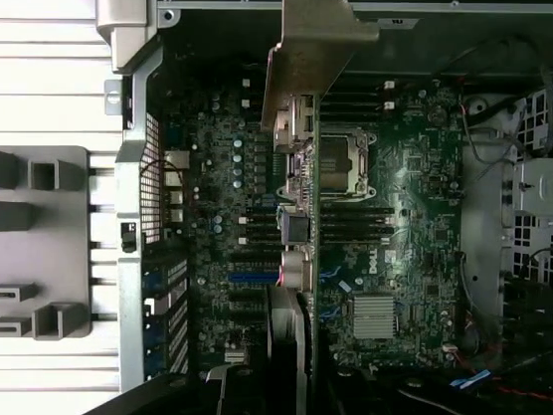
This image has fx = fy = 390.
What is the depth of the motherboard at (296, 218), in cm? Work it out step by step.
Real size ≈ 30.3 cm
Edge pixels: (169, 222), (460, 215)
Apparent size = √((460 − 169)² + (222 − 215)²) = 291 px
Distance = focal length × real size / apparent size = 390 × 30.3 / 291 = 40.6 cm
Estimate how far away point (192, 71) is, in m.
0.387
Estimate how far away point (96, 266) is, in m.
0.428
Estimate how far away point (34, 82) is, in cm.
41.9
